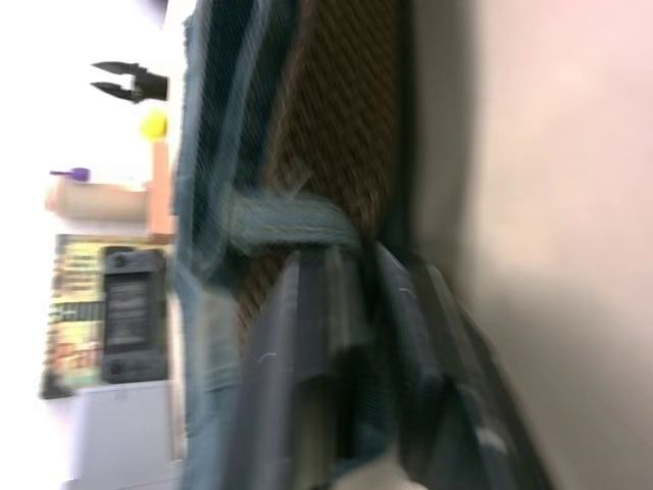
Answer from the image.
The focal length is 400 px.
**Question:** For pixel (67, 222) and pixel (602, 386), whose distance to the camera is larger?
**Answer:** pixel (67, 222)

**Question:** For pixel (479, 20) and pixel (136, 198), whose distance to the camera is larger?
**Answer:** pixel (136, 198)

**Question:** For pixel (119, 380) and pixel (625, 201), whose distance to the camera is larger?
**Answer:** pixel (119, 380)

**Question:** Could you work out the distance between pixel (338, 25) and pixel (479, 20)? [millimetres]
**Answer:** 39 millimetres

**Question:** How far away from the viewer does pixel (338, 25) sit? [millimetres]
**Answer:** 112 millimetres

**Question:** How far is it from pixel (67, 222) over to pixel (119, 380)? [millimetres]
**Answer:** 300 millimetres

